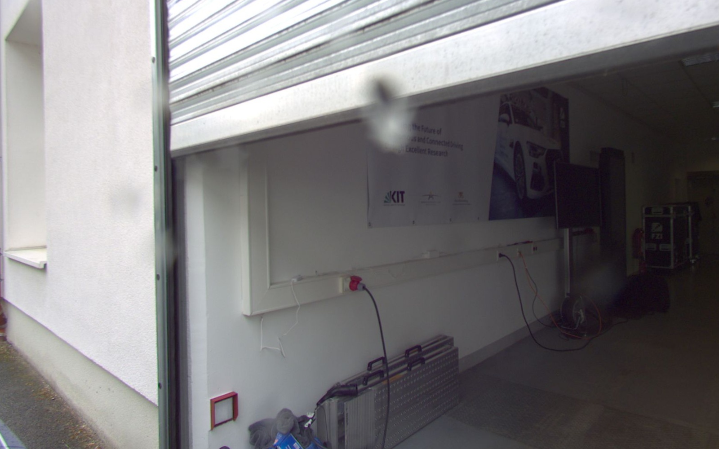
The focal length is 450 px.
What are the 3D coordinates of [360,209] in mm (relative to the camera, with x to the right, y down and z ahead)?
(2, -99, 2881)

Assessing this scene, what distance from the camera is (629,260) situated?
26.1ft

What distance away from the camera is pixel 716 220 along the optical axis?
12321 mm

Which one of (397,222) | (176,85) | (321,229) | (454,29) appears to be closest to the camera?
(454,29)

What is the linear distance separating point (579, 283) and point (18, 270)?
6441 millimetres

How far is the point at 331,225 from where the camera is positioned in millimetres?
2699

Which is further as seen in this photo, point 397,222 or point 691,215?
point 691,215

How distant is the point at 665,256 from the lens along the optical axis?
868cm

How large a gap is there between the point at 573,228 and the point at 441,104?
5.46m

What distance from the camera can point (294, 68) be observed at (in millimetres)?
1427

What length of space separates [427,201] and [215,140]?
6.61ft

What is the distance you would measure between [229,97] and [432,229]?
216 cm

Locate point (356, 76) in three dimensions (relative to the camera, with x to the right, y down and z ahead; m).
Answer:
(-0.01, -0.40, 1.22)

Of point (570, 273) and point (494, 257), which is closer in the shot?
point (494, 257)

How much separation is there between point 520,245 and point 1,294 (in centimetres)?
573

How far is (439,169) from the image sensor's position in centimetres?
104

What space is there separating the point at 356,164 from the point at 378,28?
0.35m

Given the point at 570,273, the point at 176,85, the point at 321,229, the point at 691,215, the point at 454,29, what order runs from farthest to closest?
the point at 691,215
the point at 570,273
the point at 321,229
the point at 176,85
the point at 454,29

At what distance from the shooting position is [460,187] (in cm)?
375

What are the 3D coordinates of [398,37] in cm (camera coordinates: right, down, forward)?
(10, -48, 116)

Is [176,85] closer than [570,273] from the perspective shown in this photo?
Yes

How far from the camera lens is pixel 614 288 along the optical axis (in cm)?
767

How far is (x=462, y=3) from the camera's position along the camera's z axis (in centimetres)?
99
